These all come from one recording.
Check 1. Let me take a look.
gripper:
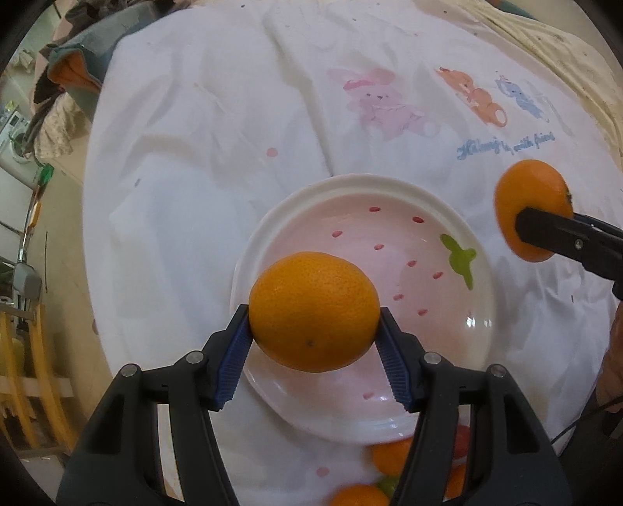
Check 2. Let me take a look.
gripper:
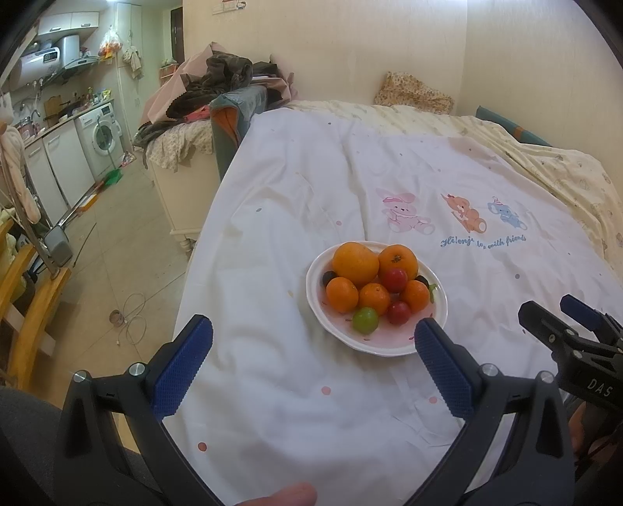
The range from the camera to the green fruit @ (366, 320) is 26.6 centimetres.
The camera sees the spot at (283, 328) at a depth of 25.5 centimetres.
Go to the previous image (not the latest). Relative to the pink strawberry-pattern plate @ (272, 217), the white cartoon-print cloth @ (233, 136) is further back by 4.5 centimetres.
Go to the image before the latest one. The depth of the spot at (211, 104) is 23.0 centimetres.
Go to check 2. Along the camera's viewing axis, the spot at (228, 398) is 19.2 centimetres out.
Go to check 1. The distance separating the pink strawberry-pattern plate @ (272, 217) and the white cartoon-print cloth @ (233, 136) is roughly 11.5 centimetres.
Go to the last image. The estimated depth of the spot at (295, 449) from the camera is 15.9 centimetres.
